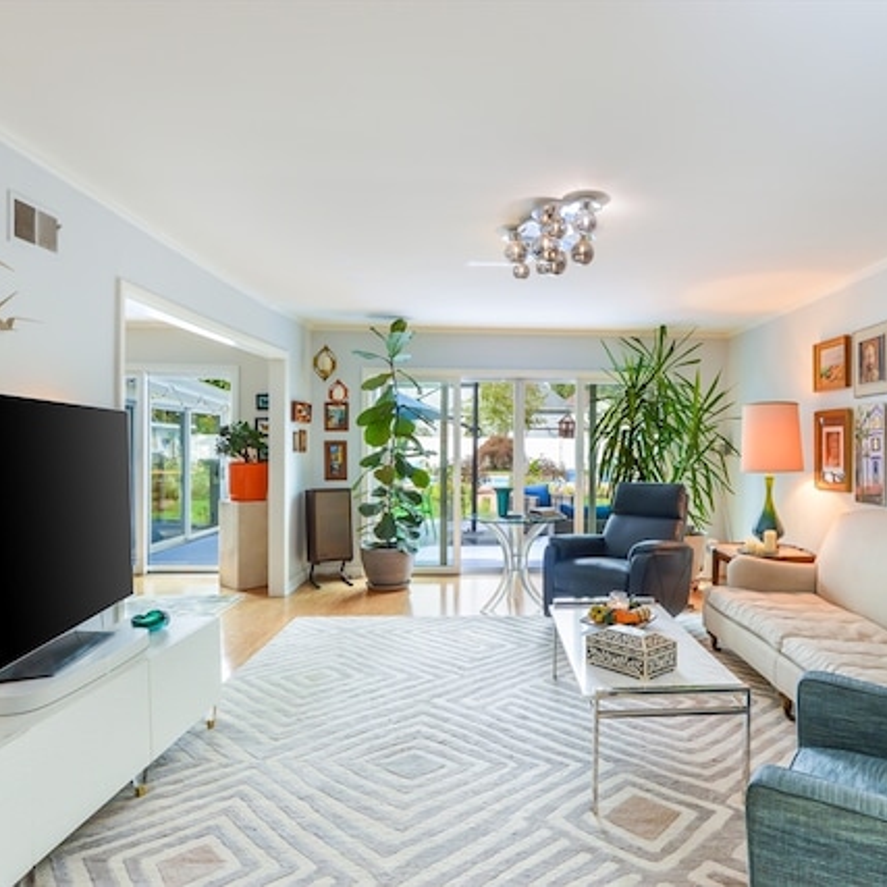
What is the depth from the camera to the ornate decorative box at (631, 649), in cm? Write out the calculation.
Opposite edges: (585, 646), (677, 659)
Physical size parallel to the image plane: about 35.0 cm
Size in the image = sqrt((677 - 585)^2 + (659 - 646)^2) = 93 px
Focal length: about 640 px
Distance from the camera = focal length * physical size / size in the image = 640 * 35.0 / 93 = 240.9 cm
